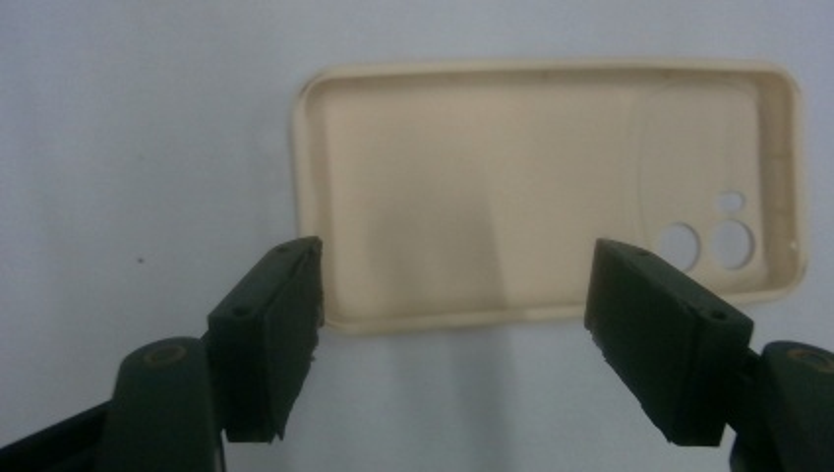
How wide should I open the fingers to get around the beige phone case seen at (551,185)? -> About 3.5 inches.
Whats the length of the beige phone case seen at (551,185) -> About 7.2 inches.
